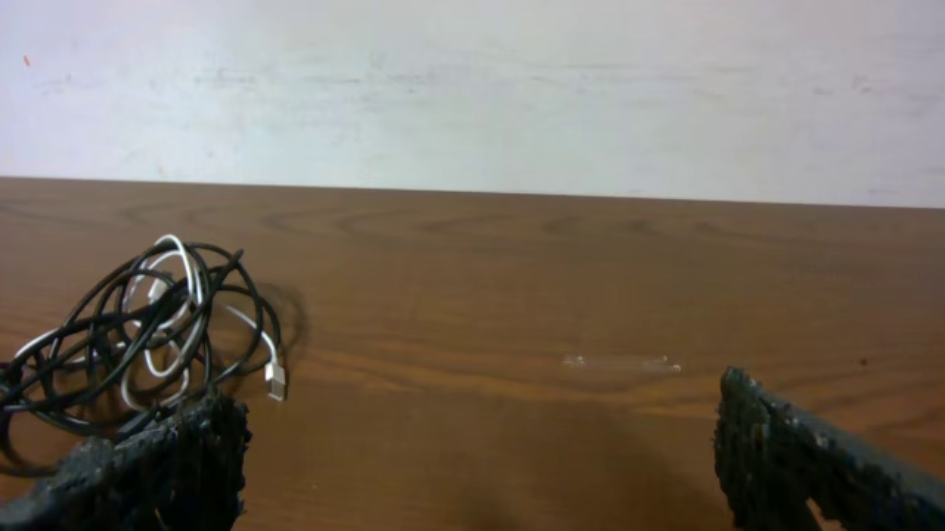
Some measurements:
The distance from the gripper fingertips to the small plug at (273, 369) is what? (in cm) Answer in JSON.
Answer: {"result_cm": 27}
